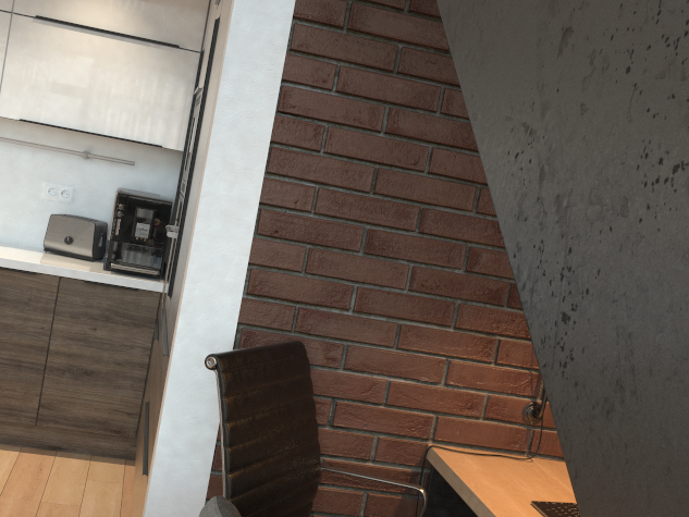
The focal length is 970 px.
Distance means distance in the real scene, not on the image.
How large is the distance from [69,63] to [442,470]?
9.22ft

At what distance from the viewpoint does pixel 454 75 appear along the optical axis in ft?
8.75

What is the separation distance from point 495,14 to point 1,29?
393 cm

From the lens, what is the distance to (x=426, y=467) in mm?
2785

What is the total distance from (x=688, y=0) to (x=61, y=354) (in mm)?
4063

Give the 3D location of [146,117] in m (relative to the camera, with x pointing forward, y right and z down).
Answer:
(4.54, -0.93, -0.67)

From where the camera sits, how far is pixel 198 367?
262 centimetres

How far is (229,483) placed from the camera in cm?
218

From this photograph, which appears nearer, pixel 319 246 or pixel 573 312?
pixel 573 312

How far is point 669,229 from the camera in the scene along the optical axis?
0.56 metres

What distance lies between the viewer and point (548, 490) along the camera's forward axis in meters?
2.52

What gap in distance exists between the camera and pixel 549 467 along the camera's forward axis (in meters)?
2.76

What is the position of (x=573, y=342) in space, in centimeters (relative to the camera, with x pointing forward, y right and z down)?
(65, 15, 6)

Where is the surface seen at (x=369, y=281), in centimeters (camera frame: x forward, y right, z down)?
(268, 7, 6)

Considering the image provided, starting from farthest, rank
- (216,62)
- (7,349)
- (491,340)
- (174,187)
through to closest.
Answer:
(174,187) → (7,349) → (216,62) → (491,340)

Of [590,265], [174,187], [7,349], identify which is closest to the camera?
[590,265]

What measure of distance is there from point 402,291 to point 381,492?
59 cm

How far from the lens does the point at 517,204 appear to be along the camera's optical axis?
0.79 metres

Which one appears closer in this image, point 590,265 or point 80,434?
point 590,265

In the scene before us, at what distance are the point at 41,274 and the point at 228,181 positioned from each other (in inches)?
78.6

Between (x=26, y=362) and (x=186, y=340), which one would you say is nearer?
(x=186, y=340)

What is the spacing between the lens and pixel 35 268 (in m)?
4.24

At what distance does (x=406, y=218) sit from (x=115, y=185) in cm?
255
